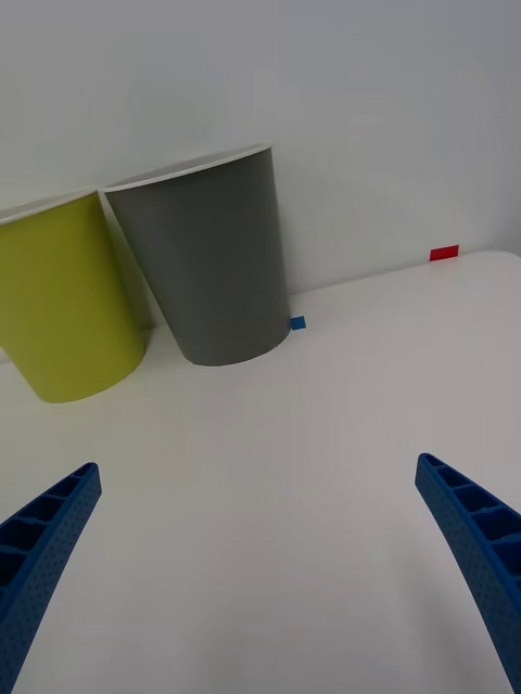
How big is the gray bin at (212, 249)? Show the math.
Actual size ~ 27.6 cm
Edge pixels: (185, 163), (241, 360)
Apparent size = sqrt((241 - 185)**2 + (360 - 163)**2) = 205 px
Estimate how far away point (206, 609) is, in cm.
26.6
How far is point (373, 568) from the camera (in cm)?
26.5
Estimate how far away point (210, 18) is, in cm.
49.8
